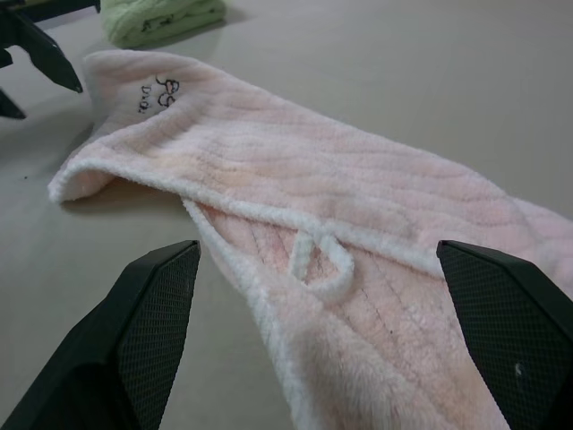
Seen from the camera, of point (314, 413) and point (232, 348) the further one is point (232, 348).
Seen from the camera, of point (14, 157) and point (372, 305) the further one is point (14, 157).
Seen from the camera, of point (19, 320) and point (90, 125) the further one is point (90, 125).
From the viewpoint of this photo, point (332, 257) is 17.0 centimeters away.
